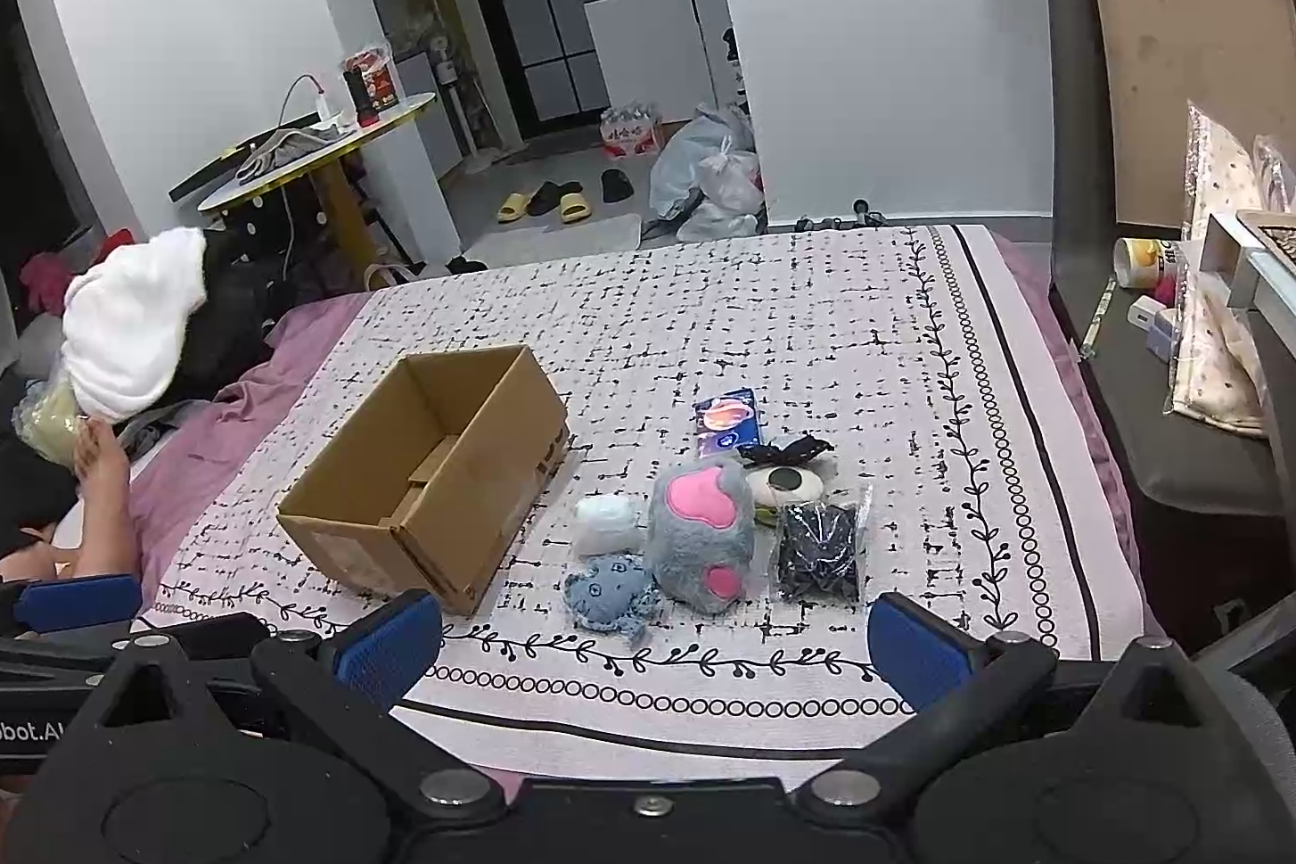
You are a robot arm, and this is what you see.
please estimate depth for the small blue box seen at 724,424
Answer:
The distance from the camera to the small blue box seen at 724,424 is 0.555 m.
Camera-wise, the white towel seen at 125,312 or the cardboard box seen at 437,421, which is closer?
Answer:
Looking at the white towel seen at 125,312 and the cardboard box seen at 437,421, what sits nearer the lens is the cardboard box.
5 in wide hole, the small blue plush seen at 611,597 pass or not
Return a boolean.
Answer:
true
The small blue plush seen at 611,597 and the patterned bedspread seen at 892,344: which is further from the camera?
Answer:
In this photo, of the small blue plush seen at 611,597 and the patterned bedspread seen at 892,344, the more distant one is the patterned bedspread.
